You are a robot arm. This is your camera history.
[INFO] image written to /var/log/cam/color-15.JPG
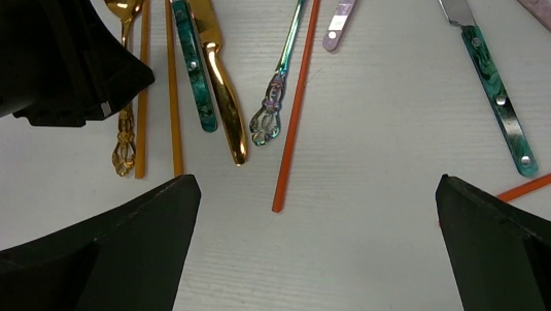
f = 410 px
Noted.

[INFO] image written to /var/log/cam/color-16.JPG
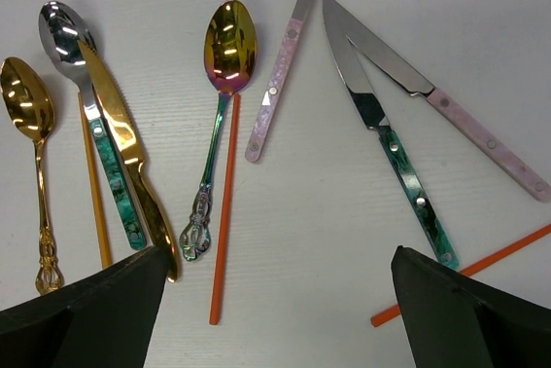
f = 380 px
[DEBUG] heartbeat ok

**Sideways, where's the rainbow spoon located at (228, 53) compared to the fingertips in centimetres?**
The lateral offset of the rainbow spoon located at (228, 53) from the gripper fingertips is 3.8cm left.

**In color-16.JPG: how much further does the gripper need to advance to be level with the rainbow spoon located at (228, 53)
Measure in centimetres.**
Along the tool axis, the rainbow spoon located at (228, 53) sits beyond the tool tip by 18.8cm.

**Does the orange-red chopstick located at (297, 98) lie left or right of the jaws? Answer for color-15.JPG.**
Horizontally, the orange-red chopstick located at (297, 98) is offset from the gripper to the left.

